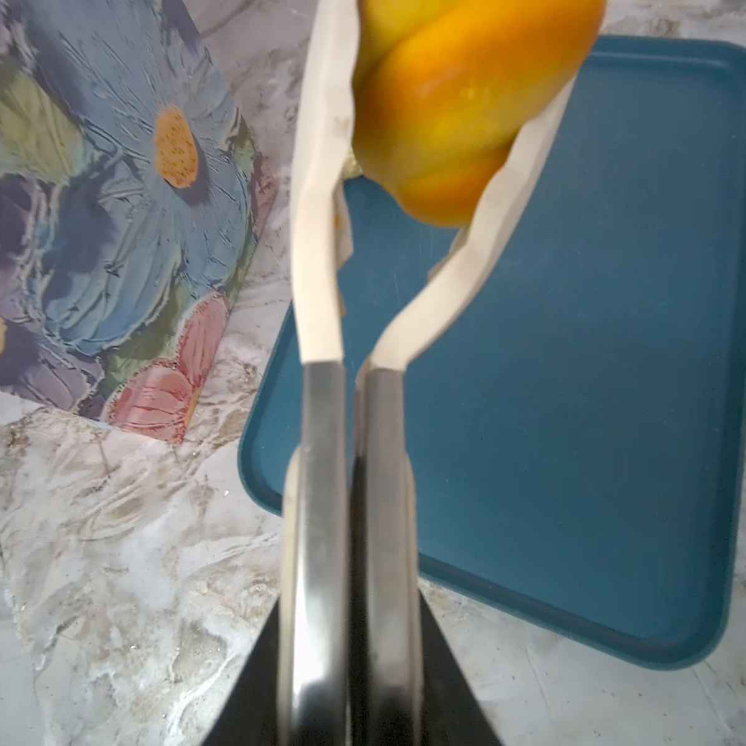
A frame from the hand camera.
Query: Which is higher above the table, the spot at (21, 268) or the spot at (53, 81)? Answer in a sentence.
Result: The spot at (53, 81) is higher.
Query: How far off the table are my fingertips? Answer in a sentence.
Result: I'd estimate 16.1 centimetres.
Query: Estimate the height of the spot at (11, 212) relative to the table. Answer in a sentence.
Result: Its height is 16.5 centimetres.
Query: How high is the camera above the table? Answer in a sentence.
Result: The camera is at 26.4 centimetres.
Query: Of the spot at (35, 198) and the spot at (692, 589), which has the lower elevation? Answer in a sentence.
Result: The spot at (692, 589) is lower.
